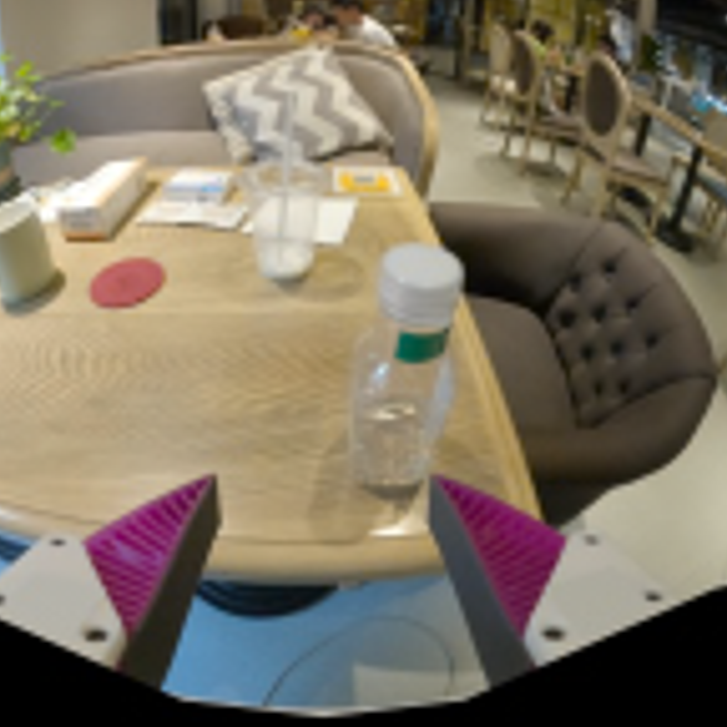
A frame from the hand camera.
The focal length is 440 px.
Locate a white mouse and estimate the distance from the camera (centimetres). No white mouse in this image.
Where in the image can you see any table? [63, 386]
What is the Euclidean distance between the point at [98, 436] and the point at [366, 88] (centimetres)? A rough figure will do. Leave out the unit. 135
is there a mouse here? No.
Give the pixel coordinates of the bottle. [401, 381]
